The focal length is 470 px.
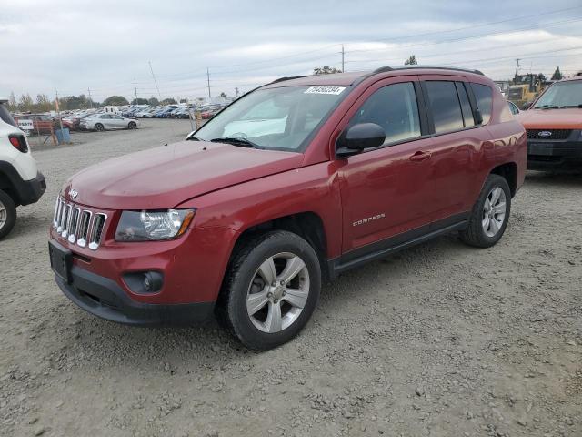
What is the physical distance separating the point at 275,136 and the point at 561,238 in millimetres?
3616

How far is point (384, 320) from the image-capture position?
3.52 m

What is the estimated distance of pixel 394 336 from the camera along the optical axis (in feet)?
10.8

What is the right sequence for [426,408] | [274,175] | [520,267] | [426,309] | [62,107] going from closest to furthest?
[426,408] → [274,175] → [426,309] → [520,267] → [62,107]

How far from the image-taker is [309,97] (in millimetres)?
3791

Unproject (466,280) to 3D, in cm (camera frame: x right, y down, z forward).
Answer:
(157, 55, 417)

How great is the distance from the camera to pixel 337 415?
2.53 metres

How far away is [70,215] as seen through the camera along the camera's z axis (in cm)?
307

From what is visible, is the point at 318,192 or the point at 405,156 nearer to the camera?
the point at 318,192

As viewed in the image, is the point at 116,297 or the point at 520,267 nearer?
the point at 116,297

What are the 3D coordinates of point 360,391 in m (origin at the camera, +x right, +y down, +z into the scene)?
(0.40, 1.00, 2.72)

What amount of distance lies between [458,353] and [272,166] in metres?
1.72

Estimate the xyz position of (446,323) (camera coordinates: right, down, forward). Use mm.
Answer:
(1137, 770, 3439)

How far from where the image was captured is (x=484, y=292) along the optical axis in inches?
155

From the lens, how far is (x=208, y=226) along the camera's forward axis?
269 centimetres

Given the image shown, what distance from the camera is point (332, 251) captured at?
3.40 meters

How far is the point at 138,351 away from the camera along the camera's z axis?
3.20 meters

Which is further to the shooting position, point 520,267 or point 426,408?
point 520,267

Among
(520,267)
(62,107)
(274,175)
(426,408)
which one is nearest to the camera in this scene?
(426,408)

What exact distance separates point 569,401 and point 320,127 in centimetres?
226

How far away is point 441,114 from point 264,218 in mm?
2226

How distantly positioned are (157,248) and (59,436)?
1083 millimetres

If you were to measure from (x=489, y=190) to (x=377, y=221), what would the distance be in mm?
1769
